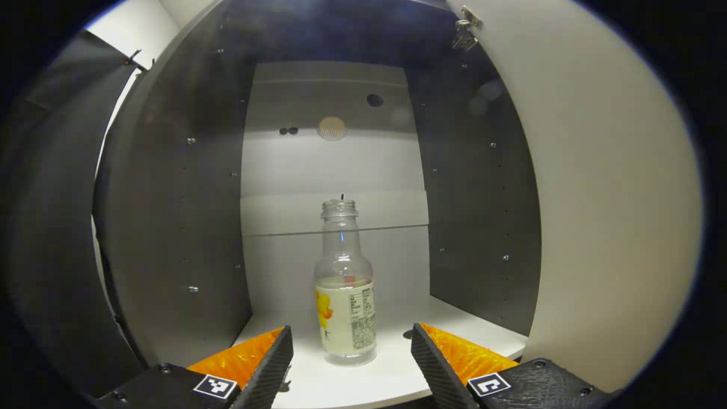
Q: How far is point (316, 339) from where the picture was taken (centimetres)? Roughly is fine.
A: 27 centimetres
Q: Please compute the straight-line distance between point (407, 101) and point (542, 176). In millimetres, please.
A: 387 millimetres
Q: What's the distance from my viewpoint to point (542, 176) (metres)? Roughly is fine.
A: 0.19 metres
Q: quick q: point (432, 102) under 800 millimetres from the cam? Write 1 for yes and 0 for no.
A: 1
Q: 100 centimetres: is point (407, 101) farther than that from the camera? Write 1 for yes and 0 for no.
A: 0
